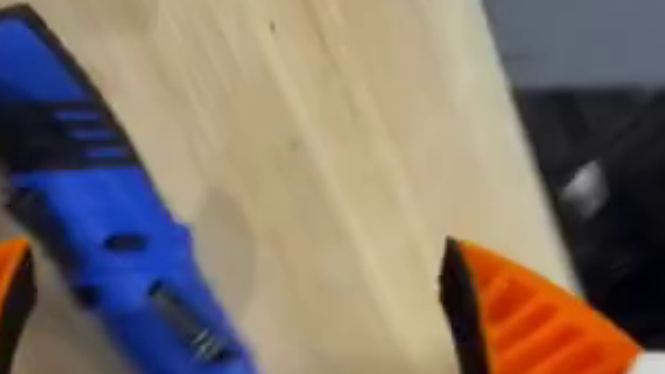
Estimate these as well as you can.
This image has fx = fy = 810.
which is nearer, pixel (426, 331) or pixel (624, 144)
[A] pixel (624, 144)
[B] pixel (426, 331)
B
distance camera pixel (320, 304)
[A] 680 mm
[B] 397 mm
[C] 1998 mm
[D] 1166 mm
B
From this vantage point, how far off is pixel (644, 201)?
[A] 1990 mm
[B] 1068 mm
A
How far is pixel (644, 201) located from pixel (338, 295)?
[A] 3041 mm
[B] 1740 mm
B
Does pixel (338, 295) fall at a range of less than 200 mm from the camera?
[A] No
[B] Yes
A
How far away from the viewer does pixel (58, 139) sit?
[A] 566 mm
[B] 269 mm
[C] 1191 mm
B
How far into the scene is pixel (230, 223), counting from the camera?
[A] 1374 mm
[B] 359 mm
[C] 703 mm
B
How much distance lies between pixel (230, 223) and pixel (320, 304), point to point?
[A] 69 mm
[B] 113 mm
A
